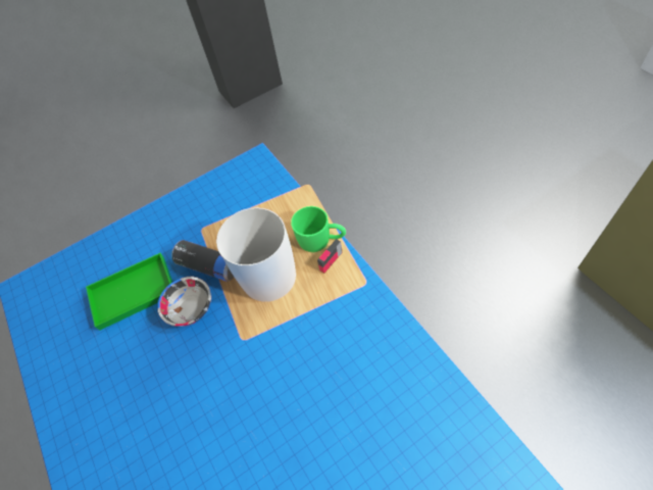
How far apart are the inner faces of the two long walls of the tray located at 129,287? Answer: 4 in.
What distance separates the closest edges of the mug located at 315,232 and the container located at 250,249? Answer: 1 in.
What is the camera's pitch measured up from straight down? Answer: 34 deg.
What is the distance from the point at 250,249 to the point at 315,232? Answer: 6 in.
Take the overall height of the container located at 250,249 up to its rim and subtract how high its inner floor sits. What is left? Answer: 6 in.
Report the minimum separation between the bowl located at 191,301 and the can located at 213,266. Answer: 1 in.
